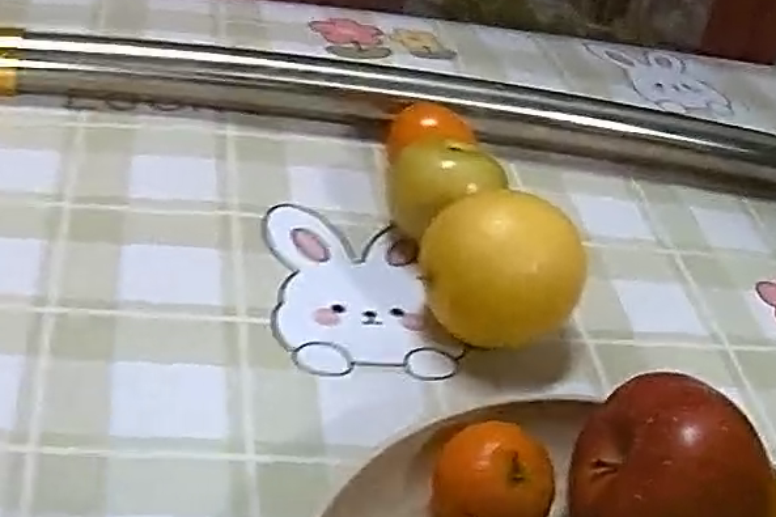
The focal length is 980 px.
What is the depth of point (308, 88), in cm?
43.3
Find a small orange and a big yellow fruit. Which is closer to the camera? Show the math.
Small orange: at (497, 477), depth ≈ 25.8 cm
Big yellow fruit: at (504, 263), depth ≈ 31.7 cm
Comparison: 25.8 < 31.7
Closer to the camera: small orange
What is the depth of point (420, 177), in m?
0.363
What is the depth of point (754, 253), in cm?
43.2
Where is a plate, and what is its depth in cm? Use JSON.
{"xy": [381, 505], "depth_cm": 26.3}
